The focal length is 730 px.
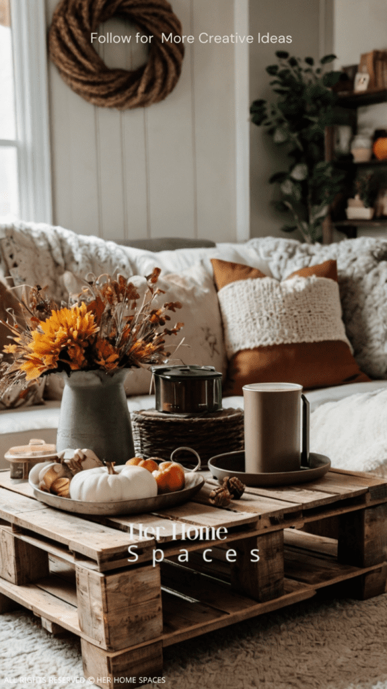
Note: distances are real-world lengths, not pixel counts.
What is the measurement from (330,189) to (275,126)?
15.7 inches

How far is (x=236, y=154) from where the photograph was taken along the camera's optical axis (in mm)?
3527

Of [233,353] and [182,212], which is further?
[182,212]

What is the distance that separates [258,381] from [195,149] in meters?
1.56

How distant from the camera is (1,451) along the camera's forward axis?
182 centimetres

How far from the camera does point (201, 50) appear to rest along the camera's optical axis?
336 cm

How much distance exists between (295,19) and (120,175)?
1313 mm

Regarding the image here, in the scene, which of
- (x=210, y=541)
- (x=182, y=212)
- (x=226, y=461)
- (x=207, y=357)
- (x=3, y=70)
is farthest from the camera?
(x=182, y=212)

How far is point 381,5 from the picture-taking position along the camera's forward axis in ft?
11.9

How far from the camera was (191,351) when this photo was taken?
7.33ft

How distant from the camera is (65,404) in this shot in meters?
1.32

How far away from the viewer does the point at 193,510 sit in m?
1.10

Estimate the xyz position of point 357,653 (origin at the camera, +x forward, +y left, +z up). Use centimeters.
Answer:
(112, -25, -47)

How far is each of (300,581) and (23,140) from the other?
226cm

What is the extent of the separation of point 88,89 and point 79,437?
207 cm

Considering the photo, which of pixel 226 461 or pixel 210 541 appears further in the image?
pixel 226 461

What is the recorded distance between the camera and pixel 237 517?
105 cm

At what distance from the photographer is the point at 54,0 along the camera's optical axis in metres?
2.89

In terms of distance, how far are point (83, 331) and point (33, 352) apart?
0.10 m

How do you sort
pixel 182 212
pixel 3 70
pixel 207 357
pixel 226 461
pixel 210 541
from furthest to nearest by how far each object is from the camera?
pixel 182 212, pixel 3 70, pixel 207 357, pixel 226 461, pixel 210 541

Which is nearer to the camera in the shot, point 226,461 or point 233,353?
point 226,461

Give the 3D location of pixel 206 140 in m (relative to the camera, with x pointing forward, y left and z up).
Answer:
(3.43, -0.06, 0.96)

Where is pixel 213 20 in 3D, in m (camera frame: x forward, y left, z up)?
(3.38, -0.09, 1.50)
